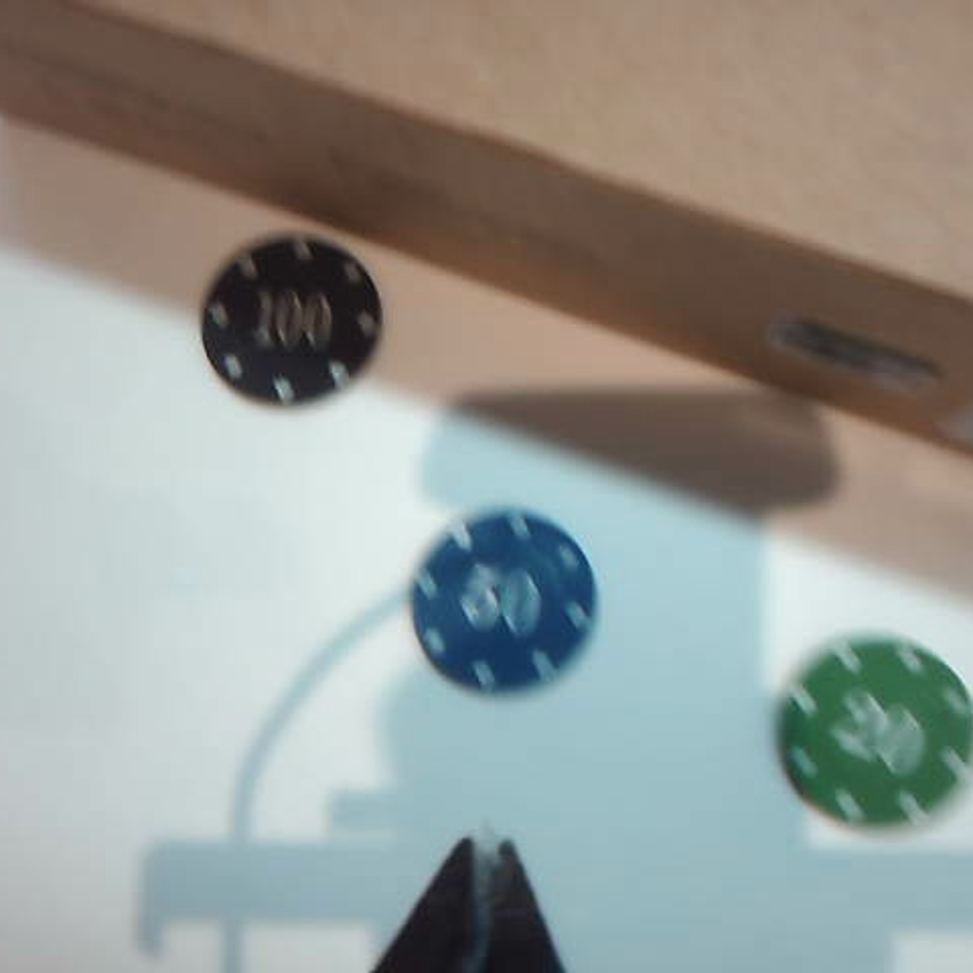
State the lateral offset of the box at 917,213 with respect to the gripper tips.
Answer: Something like 0.056m right.
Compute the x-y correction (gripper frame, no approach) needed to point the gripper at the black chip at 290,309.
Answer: Just 0.055m left and 0.009m up.
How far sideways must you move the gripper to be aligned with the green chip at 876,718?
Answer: It comes to 0.069m right.
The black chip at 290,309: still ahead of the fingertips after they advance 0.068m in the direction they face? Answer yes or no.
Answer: yes
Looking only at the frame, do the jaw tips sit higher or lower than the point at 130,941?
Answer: The jaw tips are higher in the frame.
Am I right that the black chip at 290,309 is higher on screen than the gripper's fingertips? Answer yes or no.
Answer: Yes.
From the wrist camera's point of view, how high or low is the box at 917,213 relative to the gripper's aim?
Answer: That's 0.046m up, gripper frame.
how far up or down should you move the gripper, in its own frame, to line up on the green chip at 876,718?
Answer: You'd move 0.056m down.
